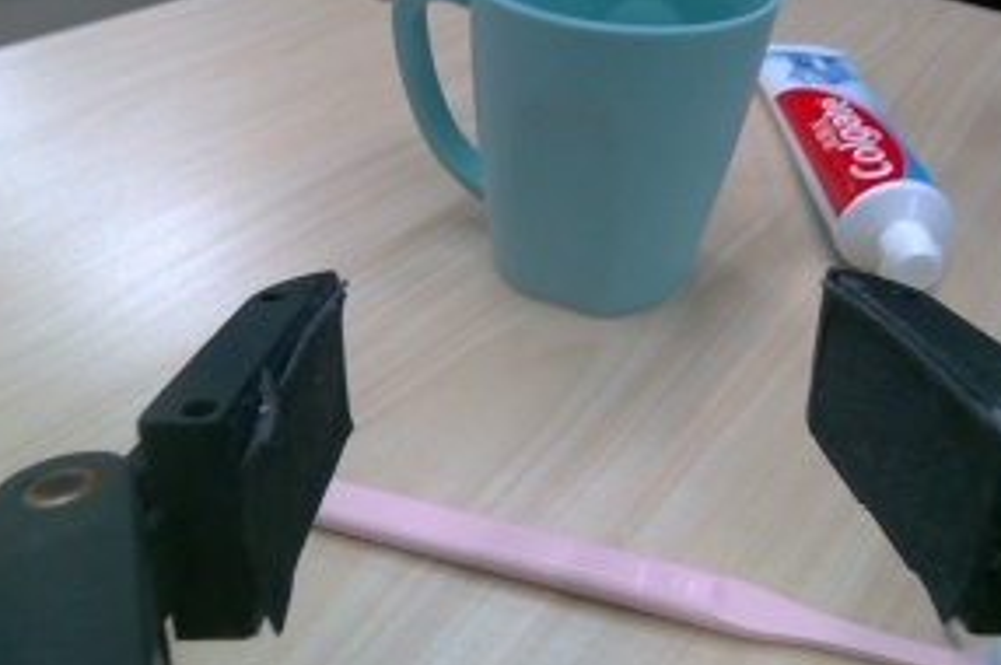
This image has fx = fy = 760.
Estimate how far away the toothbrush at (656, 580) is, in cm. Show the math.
Physical size ≈ 1.3 cm
Opposite edges: (648, 615), (661, 561)
Size in the image = √((661 − 648)² + (615 − 561)²) = 56 px
Distance from the camera = focal length × physical size / size in the image = 760 × 1.3 / 56 = 17.6 cm
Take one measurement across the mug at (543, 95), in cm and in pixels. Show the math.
Physical size ≈ 11.3 cm
Opposite edges: (395, 50), (730, 153)
Size in the image = √((730 − 395)² + (153 − 50)²) = 350 px
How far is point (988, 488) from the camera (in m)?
0.069
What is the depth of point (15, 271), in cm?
26.0
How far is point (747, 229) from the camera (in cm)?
29.3
